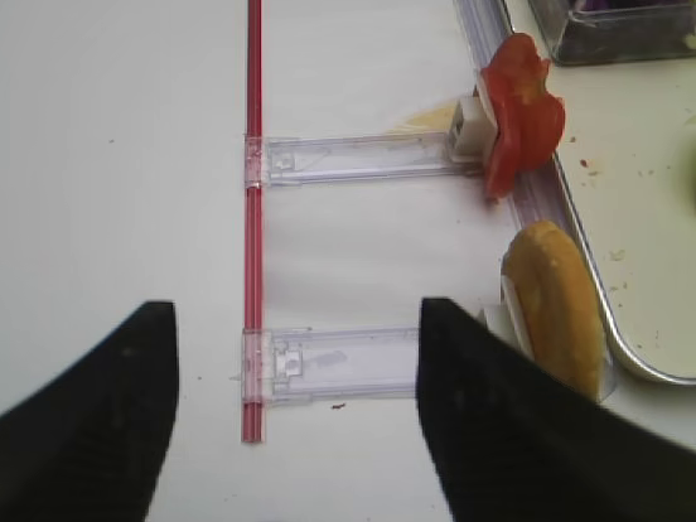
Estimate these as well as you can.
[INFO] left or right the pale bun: right
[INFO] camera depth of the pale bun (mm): 254
